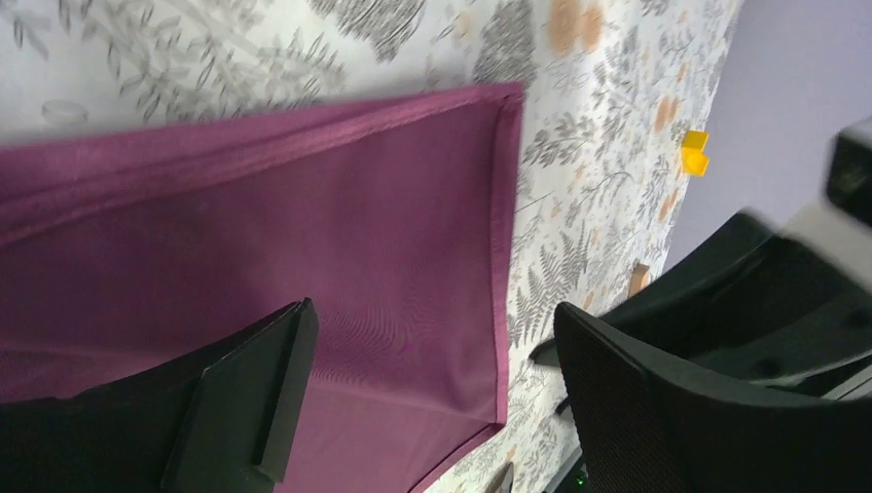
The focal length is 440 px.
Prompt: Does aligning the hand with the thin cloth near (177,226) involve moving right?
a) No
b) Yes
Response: a

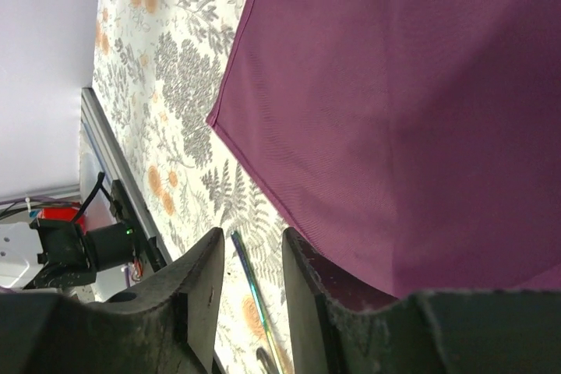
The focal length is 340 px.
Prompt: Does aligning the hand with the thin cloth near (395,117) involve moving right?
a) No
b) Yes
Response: b

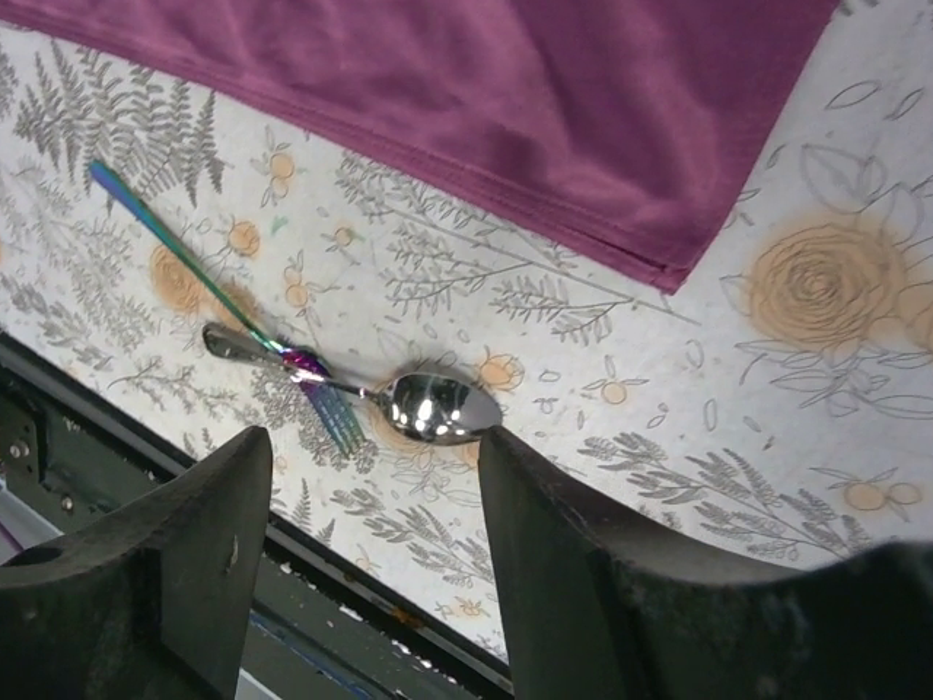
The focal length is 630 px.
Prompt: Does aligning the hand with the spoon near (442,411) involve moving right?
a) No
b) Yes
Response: b

